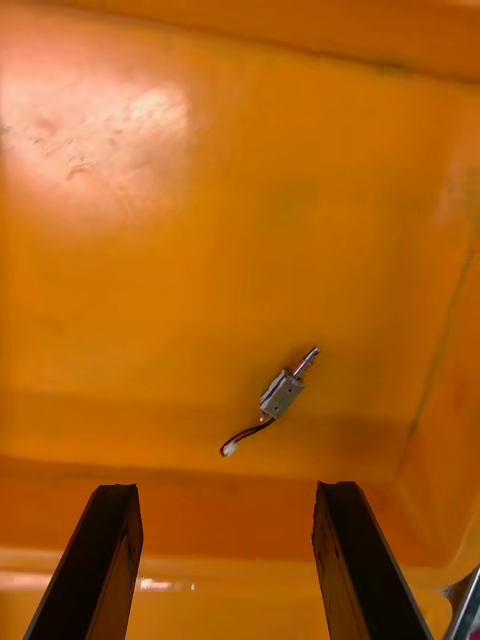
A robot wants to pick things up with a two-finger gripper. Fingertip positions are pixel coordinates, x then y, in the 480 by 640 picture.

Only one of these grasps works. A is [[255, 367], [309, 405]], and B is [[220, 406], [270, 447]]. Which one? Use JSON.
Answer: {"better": "A", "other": "misses"}

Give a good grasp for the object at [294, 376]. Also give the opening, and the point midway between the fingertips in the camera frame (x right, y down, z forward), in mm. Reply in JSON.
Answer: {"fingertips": [[268, 362], [312, 391]], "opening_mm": 37, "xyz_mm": [40, 44, 257]}

